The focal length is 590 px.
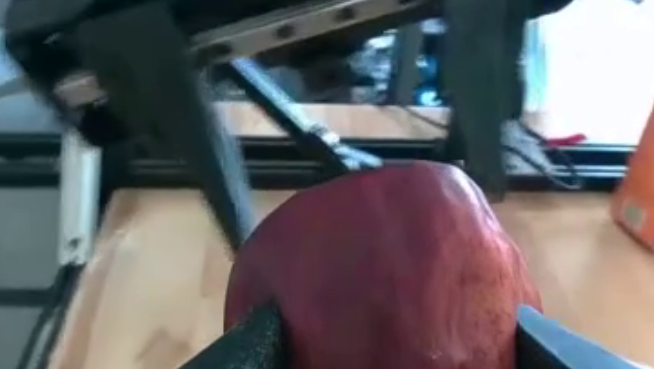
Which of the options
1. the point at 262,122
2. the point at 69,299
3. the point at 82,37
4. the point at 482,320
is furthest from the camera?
the point at 262,122

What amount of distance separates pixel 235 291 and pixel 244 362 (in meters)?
0.036

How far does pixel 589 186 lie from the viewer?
624mm

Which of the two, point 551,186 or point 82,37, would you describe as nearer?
point 82,37

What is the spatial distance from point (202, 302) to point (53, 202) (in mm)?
213

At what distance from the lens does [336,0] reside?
7.33 inches

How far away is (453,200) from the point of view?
3.94 inches

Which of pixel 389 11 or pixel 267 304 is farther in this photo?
pixel 389 11

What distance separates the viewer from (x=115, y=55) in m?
0.170

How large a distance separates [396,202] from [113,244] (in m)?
0.471

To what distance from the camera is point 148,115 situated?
7.08 inches

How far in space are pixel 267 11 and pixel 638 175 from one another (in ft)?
1.545

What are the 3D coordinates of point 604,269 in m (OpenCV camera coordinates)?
(0.255, 0.078, 0.523)

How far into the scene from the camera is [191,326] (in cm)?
44.8

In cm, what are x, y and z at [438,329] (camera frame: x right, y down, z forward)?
(1.7, 2.2, 8.8)

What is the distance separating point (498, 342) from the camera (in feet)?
0.295

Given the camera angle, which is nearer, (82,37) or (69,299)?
(82,37)

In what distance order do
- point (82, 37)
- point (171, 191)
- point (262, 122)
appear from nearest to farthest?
point (82, 37) → point (171, 191) → point (262, 122)

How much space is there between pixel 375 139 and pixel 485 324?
0.597m

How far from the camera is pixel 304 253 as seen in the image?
0.102m

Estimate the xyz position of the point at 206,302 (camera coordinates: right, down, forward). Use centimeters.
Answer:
(-9.6, 9.5, 46.9)

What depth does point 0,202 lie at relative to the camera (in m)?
0.592

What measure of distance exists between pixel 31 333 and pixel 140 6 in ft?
1.155
